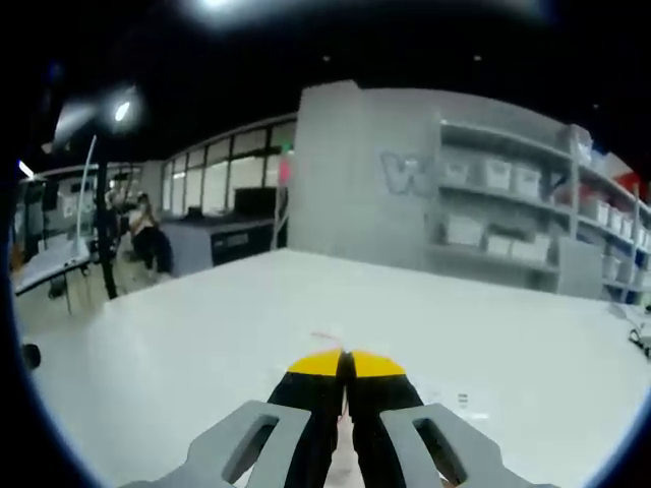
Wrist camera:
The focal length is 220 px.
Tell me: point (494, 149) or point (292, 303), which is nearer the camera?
That's point (292, 303).
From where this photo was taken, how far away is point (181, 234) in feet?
Around 6.1 ft.
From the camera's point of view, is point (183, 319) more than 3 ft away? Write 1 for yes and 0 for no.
0
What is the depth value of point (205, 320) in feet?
That's 1.1 ft.
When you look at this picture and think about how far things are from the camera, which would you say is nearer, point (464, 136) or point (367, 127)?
Point (464, 136) is closer.
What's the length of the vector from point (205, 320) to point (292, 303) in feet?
About 0.7 ft.
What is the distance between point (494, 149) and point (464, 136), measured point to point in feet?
~1.5 ft
